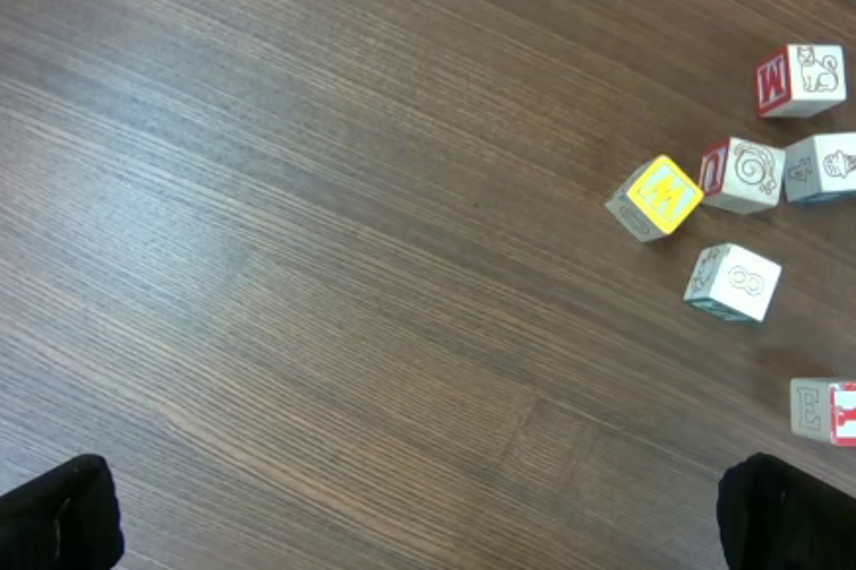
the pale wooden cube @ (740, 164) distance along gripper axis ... 23.8 cm
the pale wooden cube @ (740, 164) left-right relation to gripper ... right
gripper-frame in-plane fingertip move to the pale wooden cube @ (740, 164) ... 15.6 cm to the right; 2.3 cm down
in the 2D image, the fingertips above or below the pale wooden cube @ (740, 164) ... below
